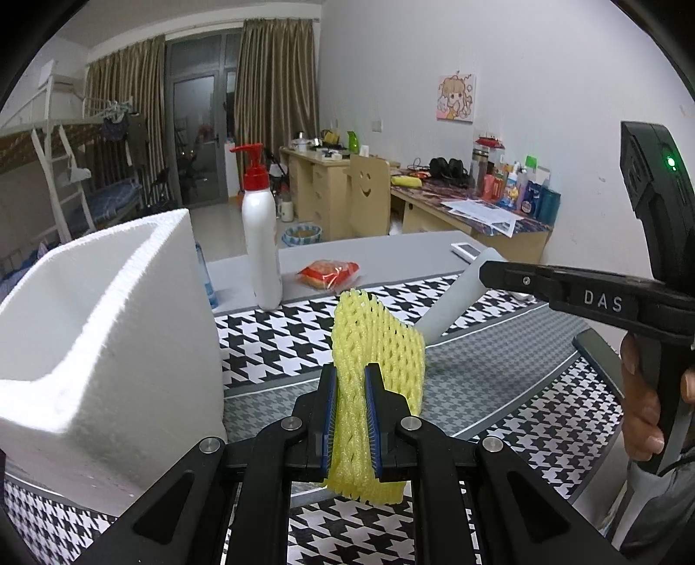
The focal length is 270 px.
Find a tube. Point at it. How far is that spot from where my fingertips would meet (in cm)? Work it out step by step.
Where the fingertips would meet: at (348, 372), depth ≈ 13.1 cm
Tube: at (456, 300), depth ≈ 18.1 cm
Ahead = object depth - fingertip depth = 18.1 - 13.1 = 5.0 cm
Right of the fingertips ≈ 7.7 cm
Down from the fingertips ≈ -3.7 cm
Distance = √(ahead² + right² + down²) = √(5.0² + 7.7² + (-3.7)²) = 9.9 cm
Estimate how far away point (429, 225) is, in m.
0.86
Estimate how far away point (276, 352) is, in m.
0.28
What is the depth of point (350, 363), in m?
0.12
